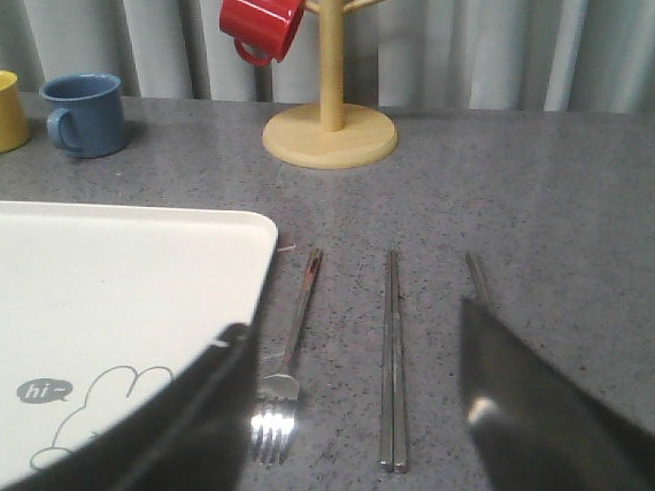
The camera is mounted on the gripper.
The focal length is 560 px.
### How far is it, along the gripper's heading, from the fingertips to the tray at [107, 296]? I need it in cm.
26.0 centimetres.

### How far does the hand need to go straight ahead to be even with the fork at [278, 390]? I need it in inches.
Something like 7.1 inches.

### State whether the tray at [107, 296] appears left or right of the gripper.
Pretty sure it's left.

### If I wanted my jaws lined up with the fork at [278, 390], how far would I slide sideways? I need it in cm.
4.7 centimetres to the left to line up with the fork at [278, 390].

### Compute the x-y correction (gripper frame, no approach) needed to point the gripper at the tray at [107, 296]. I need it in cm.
To line the gripper up with the tray at [107, 296] in its own frame, it should move 17.9 centimetres to the left and 13.3 centimetres down.

